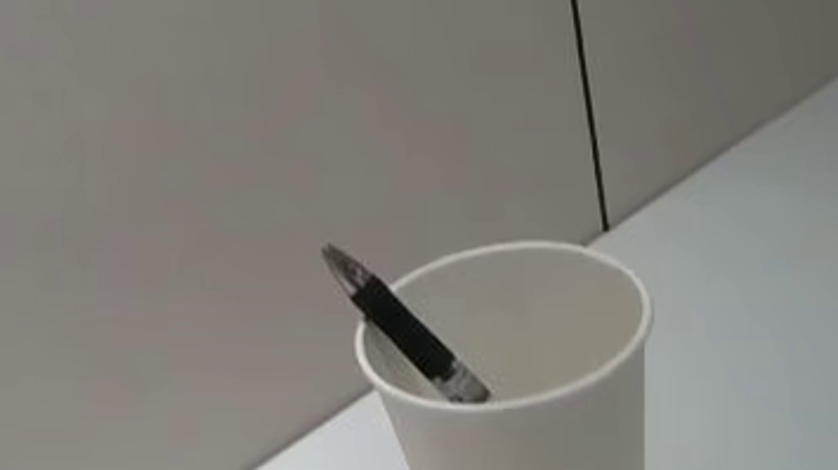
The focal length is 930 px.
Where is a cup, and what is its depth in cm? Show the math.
Position in the image: (508, 445)
Edges: (400, 447), (643, 447)
Apparent size = 643 - 400 = 243 px
Real size ≈ 7.1 cm
Depth = focal length × real size / apparent size = 930 × 7.1 / 243 = 27.2 cm
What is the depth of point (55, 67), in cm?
34.1
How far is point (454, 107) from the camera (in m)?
0.46
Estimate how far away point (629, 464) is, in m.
0.27
